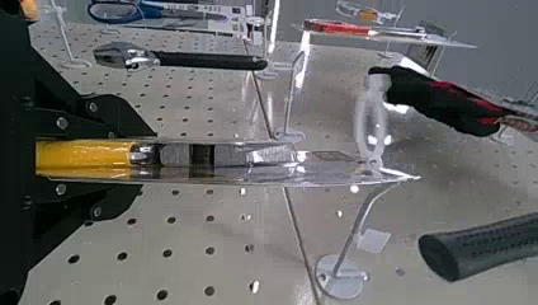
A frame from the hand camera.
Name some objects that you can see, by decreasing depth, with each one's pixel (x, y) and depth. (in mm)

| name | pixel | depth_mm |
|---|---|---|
| metal pegboard hook | [269, 73] | 462 |
| metal pegboard hook | [501, 137] | 398 |
| metal pegboard hook | [72, 62] | 396 |
| black rubber handle | [168, 59] | 239 |
| black handled wrench | [116, 55] | 225 |
| metal pegboard hook | [338, 277] | 192 |
| black rubber handle | [457, 256] | 128 |

